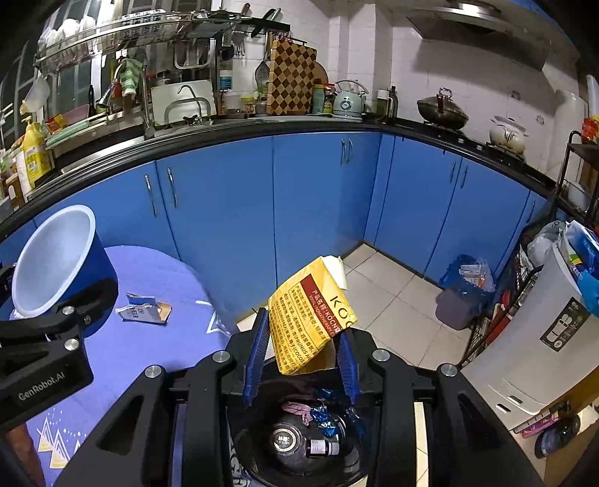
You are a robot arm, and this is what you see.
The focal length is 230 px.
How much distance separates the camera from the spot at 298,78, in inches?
Roughly 37.9 inches.
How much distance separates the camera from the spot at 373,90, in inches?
Roughly 46.7 inches.
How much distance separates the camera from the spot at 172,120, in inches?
Roughly 29.4 inches.
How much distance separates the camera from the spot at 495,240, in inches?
Roughly 31.7 inches.
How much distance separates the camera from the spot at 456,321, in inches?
Roughly 35.8 inches.
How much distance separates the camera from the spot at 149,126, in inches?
Roughly 26.4 inches.
